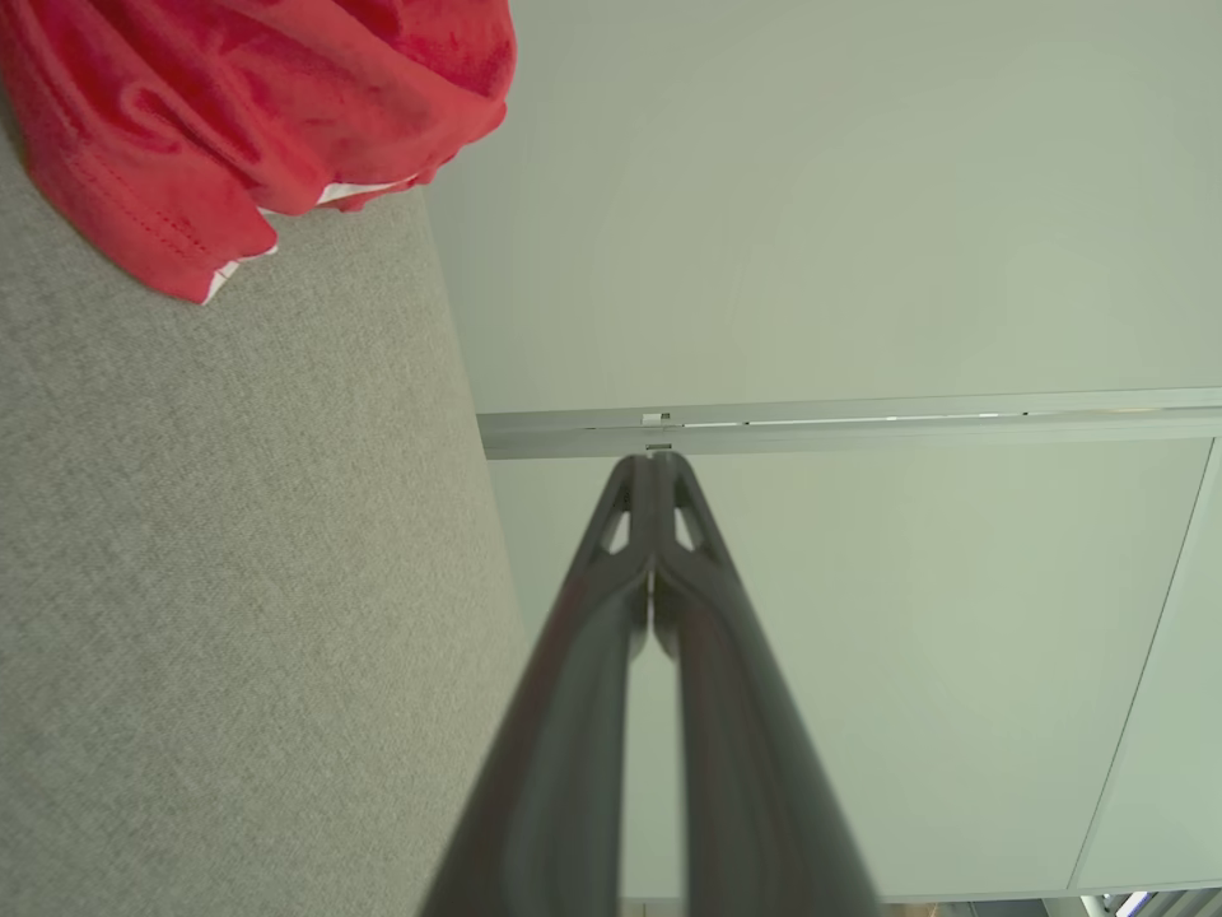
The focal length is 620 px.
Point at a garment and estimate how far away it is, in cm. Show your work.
Location: (237, 113)
Opposite edges: (26, 152), (458, 152)
Size in pixels = 458 - 26 = 432 px
Actual size ~ 11.3 cm
Depth = focal length * actual size / size in pixels = 620 * 11.3 / 432 = 16.2 cm
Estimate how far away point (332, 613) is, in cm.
24.7
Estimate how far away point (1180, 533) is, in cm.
79.3
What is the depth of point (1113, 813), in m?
1.057
